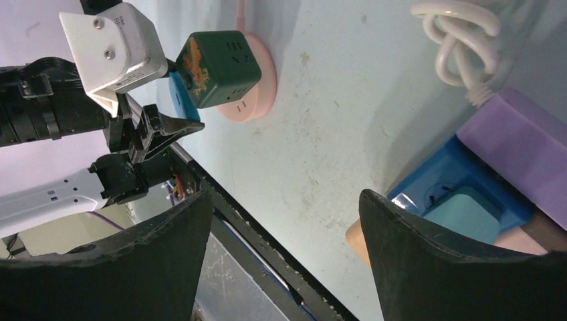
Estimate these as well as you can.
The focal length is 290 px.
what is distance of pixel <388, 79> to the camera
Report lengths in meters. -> Approximately 0.237 m.
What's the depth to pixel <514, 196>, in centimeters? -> Approximately 16.1 cm.
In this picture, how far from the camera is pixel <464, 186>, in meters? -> Approximately 0.167 m.
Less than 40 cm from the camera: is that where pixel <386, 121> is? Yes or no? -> Yes.
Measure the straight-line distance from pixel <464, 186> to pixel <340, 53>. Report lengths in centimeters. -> Approximately 15.4 cm.
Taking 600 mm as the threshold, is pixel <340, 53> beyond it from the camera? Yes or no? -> No.
